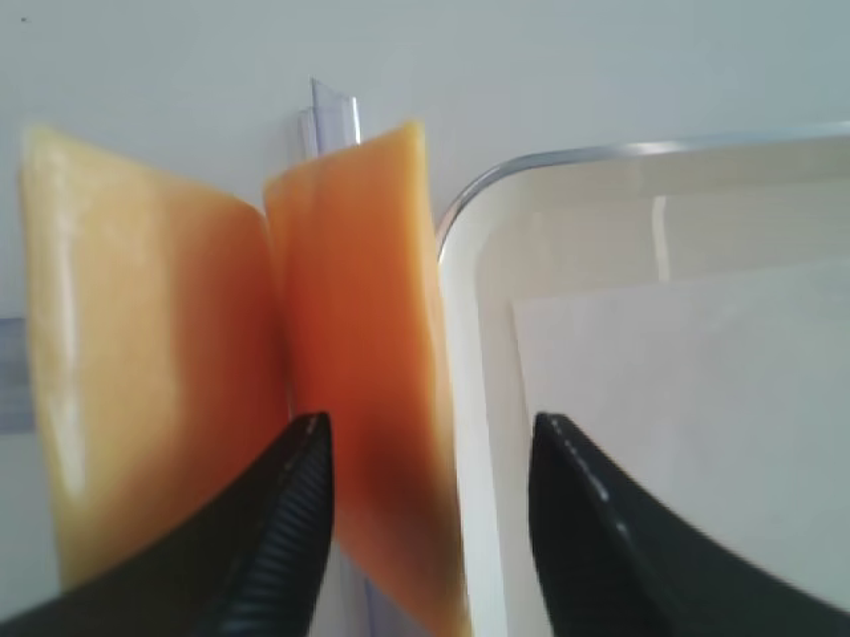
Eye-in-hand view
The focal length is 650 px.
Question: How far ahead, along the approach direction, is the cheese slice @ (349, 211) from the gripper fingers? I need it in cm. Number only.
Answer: 0.9

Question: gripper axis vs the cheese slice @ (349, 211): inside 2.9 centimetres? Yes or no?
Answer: No

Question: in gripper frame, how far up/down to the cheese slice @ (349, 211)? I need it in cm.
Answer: up 4.1

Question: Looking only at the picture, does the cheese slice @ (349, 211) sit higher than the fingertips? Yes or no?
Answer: Yes

